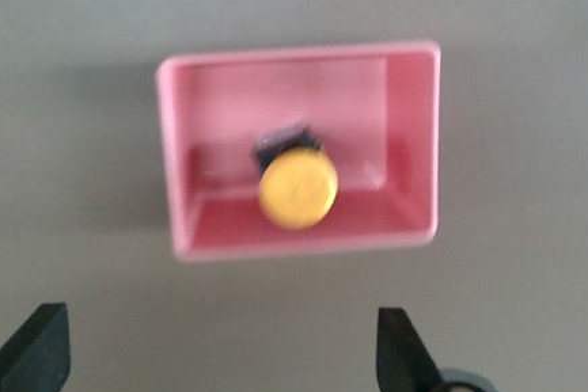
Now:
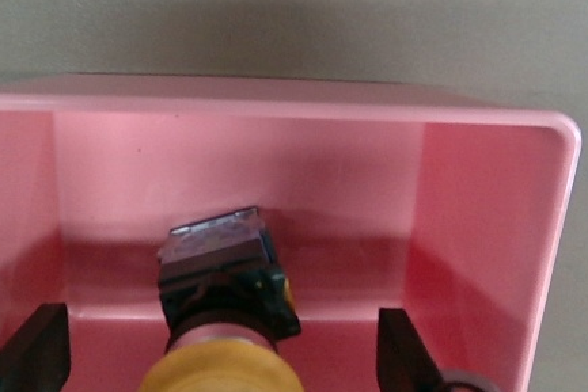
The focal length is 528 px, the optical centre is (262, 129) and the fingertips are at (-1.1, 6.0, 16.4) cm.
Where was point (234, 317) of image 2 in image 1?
[300, 148]
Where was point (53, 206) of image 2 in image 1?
[194, 132]
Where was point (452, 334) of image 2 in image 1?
[408, 177]
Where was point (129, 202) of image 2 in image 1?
[233, 126]
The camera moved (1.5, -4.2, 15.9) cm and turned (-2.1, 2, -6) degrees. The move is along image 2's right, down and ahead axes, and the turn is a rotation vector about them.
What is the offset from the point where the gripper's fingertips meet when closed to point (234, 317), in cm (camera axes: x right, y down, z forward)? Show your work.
Same point in image 1: (300, 148)
Lens distortion: small
Without the rotation = (300, 148) rotated by (2.1, -2, 6) degrees = (280, 132)
Shift in y = 132 − 317 = -185 px
Pixels from centre = 132 − 129 = 3 px
Depth = (focal length × move down − pixels from centre × move ahead) ÷ shift = (528 × (-4.2) − 3 × 15.9) ÷ (-185) = (-2217.6 − 47.7) ÷ (-185) = -2265.3 ÷ (-185) = 12.2 cm
Right of the camera = (x − centre x) × depth ÷ focal length = (234 − 262) × 12.2 ÷ 528 = -0.6 cm
Down from the camera = (y − centre y) × depth ÷ focal length = (317 − 129) × 12.2 ÷ 528 = 4.3 cm
Offset = (right, down, depth) − fingertips = (-0.6, 4.3, 12.2) − (-1.1, 6.0, 16.4) = (0.5, -1.7, -4.2) cm
Would closing now pinch that exact spot? no
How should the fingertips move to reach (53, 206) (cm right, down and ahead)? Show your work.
Same point in image 1: (194, 132)
Lens distortion: small
Without the rotation = (194, 132) rotated by (2.1, -2, 6) degrees = (176, 105)
Shift in x = 176 − 53 = 123 px
Pixels from centre = 176 − 262 = -86 px
Depth = (focal length × move right − pixels from centre × move ahead) ÷ shift = (528 × 1.5 − (-86) × 15.9) ÷ 123 = (792 − (-1367.4)) ÷ 123 = 2159.4 ÷ 123 = 17.6 cm
Right of the camera = (x − centre x) × depth ÷ focal length = (53 − 262) × 17.6 ÷ 528 = -7.0 cm
Down from the camera = (y − centre y) × depth ÷ focal length = (206 − 129) × 17.6 ÷ 528 = 2.6 cm
Offset = (right, down, depth) − fingertips = (-7.0, 2.6, 17.6) − (-1.1, 6.0, 16.4) = (-5.9, -3.4, 1.2) cm
Would closing now pinch that exact spot? no
